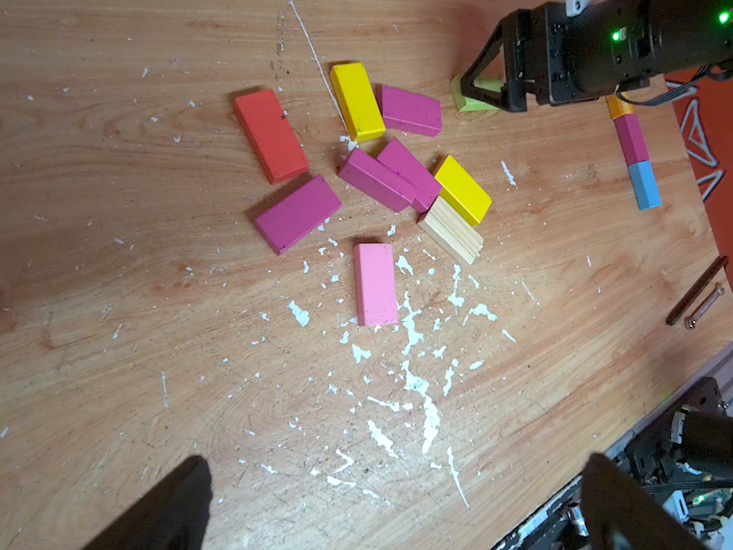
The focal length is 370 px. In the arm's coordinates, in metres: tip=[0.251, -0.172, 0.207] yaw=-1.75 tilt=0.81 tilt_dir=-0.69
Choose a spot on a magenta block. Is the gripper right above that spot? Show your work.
Magenta block: at (296, 215)
Where the gripper would land: (275, 396)
Gap right in the image ≈ 0.005 m
Gap up in the image ≈ 0.118 m
Image right, in the arm's axes = (cos(yaw), sin(yaw)) = (cos(-1.75), sin(-1.75)) = (-0.178, -0.984)
Image up, in the arm's axes = (-sin(yaw), cos(yaw)) = (0.984, -0.178)
Move = gap right * image right + gap up * image up = 0.005 * (-0.178, -0.984) + 0.118 * (0.984, -0.178) = (0.115, -0.026) m
Goal = tip + move = (0.251, -0.172) + (0.115, -0.026) = (0.366, -0.198) m
Distance to move = sqrt(0.115^2 + (-0.026)^2) = 0.118 m
Lined up (within 0.02 m)? 0.118 >= 0.02, so no
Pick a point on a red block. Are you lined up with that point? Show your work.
Red block: at (274, 140)
Where the gripper would land: (275, 396)
Gap right in the image ≈ -0.014 m
Gap up in the image ≈ 0.169 m
Image right, in the arm's axes = (cos(yaw), sin(yaw)) = (cos(-1.75), sin(-1.75)) = (-0.178, -0.984)
Image up, in the arm's axes = (-sin(yaw), cos(yaw)) = (0.984, -0.178)
Move = gap right * image right + gap up * image up = -0.014 * (-0.178, -0.984) + 0.169 * (0.984, -0.178) = (0.169, -0.016) m
Goal = tip + move = (0.251, -0.172) + (0.169, -0.016) = (0.420, -0.188) m
Distance to move = sqrt(0.169^2 + (-0.016)^2) = 0.170 m
Lined up (within 0.02 m)? 0.170 >= 0.02, so no
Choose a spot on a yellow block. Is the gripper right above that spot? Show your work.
Yellow block: at (351, 83)
Where the gripper would land: (275, 396)
Gap right in the image ≈ 0.043 m
Gap up in the image ≈ 0.230 m
Image right, in the arm's axes = (cos(yaw), sin(yaw)) = (cos(-1.75), sin(-1.75)) = (-0.178, -0.984)
Image up, in the arm's axes = (-sin(yaw), cos(yaw)) = (0.984, -0.178)
Move = gap right * image right + gap up * image up = 0.043 * (-0.178, -0.984) + 0.230 * (0.984, -0.178) = (0.219, -0.083) m
Goal = tip + move = (0.251, -0.172) + (0.219, -0.083) = (0.470, -0.255) m
Distance to move = sqrt(0.219^2 + (-0.083)^2) = 0.234 m
Lined up (within 0.02 m)? 0.234 >= 0.02, so no
